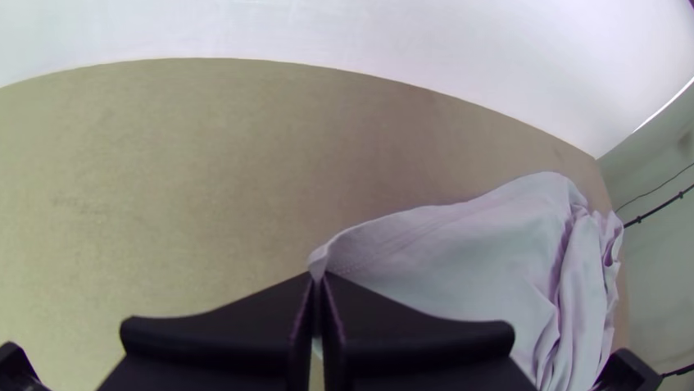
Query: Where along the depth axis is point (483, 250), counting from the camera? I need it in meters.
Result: 0.212 meters.
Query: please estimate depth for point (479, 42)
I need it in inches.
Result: 9.9 inches.
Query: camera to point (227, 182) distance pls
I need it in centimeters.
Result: 17.1 centimeters.
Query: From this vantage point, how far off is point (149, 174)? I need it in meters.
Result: 0.152 meters.
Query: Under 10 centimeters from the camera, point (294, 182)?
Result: No.
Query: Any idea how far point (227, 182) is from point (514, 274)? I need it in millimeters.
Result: 257 millimeters.
